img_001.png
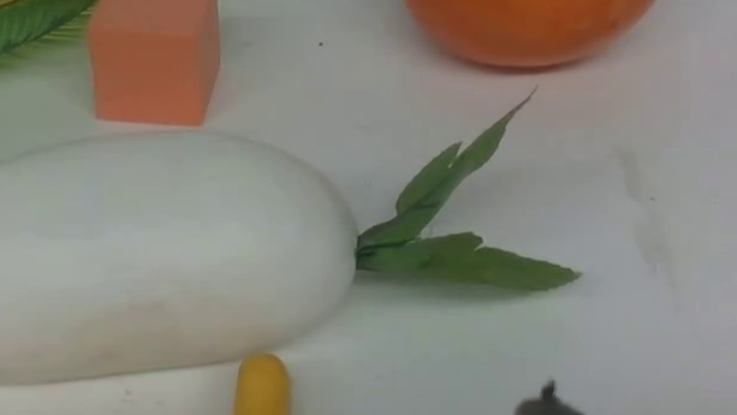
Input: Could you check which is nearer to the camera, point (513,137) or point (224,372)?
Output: Point (224,372).
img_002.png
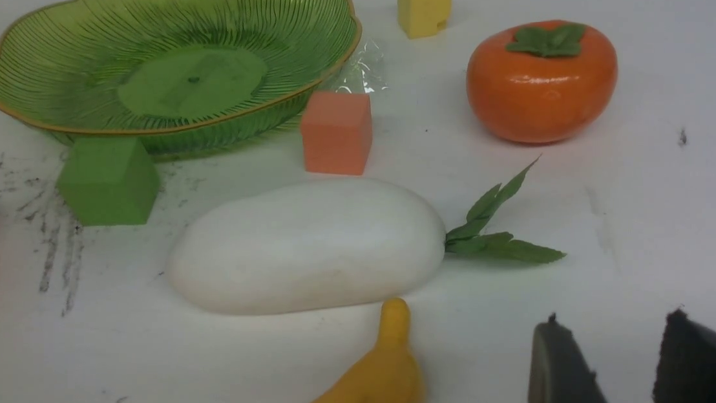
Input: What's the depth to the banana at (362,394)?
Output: 22.2 cm.
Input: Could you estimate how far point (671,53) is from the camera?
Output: 44.1 cm.
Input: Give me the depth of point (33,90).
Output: 40.2 cm.
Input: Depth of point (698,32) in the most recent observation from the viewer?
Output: 46.3 cm.
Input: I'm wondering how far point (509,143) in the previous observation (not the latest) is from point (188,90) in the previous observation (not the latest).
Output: 10.3 cm.
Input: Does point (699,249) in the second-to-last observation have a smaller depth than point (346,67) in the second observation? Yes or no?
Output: Yes.
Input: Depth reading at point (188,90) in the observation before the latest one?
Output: 34.2 cm.
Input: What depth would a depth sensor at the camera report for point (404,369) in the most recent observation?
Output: 23.7 cm.
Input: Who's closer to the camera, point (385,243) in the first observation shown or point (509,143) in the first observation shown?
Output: Point (385,243) in the first observation shown.
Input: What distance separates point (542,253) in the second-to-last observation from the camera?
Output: 31.8 cm.
